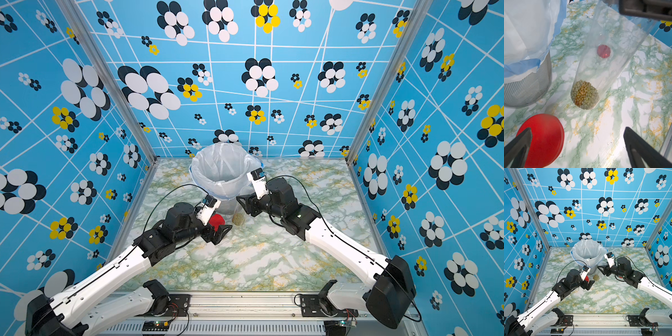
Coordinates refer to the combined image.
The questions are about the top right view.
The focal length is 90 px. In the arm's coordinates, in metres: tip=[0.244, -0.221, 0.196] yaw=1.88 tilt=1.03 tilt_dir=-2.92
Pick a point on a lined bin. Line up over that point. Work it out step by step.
Lined bin: at (518, 93)
Spot straight below the gripper: (566, 137)
Gap right in the picture ≈ -0.113 m
Gap up in the picture ≈ 0.075 m
Picture right, in the arm's axes = (cos(yaw), sin(yaw)) = (cos(1.88), sin(1.88)) = (-0.304, 0.953)
Picture up, in the arm's axes = (-sin(yaw), cos(yaw)) = (-0.953, -0.304)
Move = gap right × picture right + gap up × picture up = -0.113 × (-0.304, 0.953) + 0.075 × (-0.953, -0.304) = (-0.037, -0.130) m
Goal = tip + move = (0.244, -0.221) + (-0.037, -0.130) = (0.207, -0.351) m
Distance to move = √((-0.037)² + (-0.130)²) = 0.135 m
Lined up before the move (within 0.02 m)? 0.135 ≥ 0.02, so no
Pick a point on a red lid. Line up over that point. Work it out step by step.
Red lid: at (544, 138)
Spot straight below the gripper: (566, 137)
Gap right in the picture ≈ -0.039 m
Gap up in the picture ≈ -0.004 m
Picture right, in the arm's axes = (cos(yaw), sin(yaw)) = (cos(1.88), sin(1.88)) = (-0.304, 0.953)
Picture up, in the arm's axes = (-sin(yaw), cos(yaw)) = (-0.953, -0.304)
Move = gap right × picture right + gap up × picture up = -0.039 × (-0.304, 0.953) + (-0.004) × (-0.953, -0.304) = (0.016, -0.036) m
Goal = tip + move = (0.244, -0.221) + (0.016, -0.036) = (0.260, -0.257) m
Distance to move = √(0.016² + (-0.036)²) = 0.039 m
Lined up before the move (within 0.02 m)? 0.039 ≥ 0.02, so no
